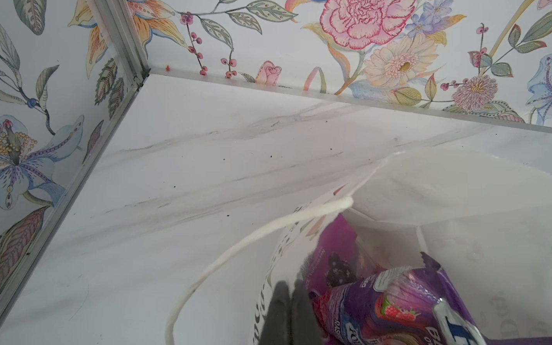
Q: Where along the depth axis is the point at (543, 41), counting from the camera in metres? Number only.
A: 0.431
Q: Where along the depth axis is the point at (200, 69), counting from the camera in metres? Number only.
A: 0.555
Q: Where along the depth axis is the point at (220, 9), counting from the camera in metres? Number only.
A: 0.451
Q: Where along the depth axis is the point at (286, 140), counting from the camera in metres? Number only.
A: 0.470
